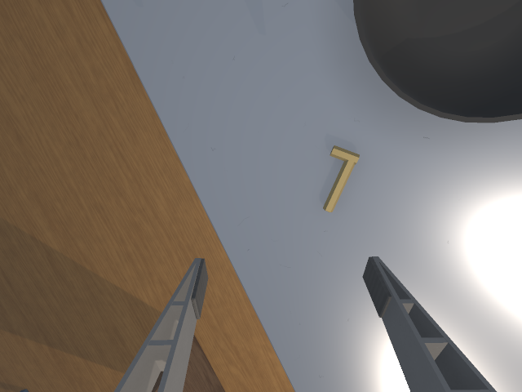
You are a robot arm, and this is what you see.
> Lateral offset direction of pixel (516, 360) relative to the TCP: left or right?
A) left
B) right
B
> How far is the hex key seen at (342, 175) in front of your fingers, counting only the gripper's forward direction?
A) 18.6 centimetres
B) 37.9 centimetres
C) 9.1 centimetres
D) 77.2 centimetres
C
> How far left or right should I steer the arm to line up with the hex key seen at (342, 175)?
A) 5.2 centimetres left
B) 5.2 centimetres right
B
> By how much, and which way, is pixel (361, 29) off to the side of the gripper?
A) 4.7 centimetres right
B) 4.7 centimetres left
A
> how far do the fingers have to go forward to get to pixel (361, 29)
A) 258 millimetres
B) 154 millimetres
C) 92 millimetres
C
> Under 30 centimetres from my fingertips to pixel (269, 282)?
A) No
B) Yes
B
